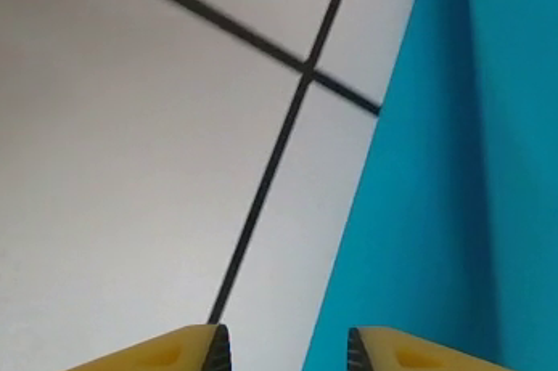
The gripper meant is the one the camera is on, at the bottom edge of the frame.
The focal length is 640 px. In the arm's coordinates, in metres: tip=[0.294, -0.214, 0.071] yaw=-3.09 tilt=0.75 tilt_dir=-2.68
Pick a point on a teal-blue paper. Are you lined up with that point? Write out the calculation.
Teal-blue paper: at (455, 256)
Going straight down, the gripper lands at: (105, 239)
Offset right in the picture ≈ 0.128 m
Offset up in the picture ≈ -0.037 m
Picture right, in the arm's axes = (cos(yaw), sin(yaw)) = (cos(-3.09), sin(-3.09)) = (-0.999, -0.052)
Picture up, in the arm's axes = (-sin(yaw), cos(yaw)) = (0.052, -0.999)
Move = offset right · picture right + offset up · picture up = 0.128 · (-0.999, -0.052) + (-0.037) · (0.052, -0.999) = (-0.130, 0.030) m
New position = tip + move = (0.294, -0.214) + (-0.130, 0.030) = (0.164, -0.184) m
Distance to move = √((-0.130)² + 0.030²) = 0.133 m
Lined up (within 0.02 m)? 0.133 ≥ 0.02, so no
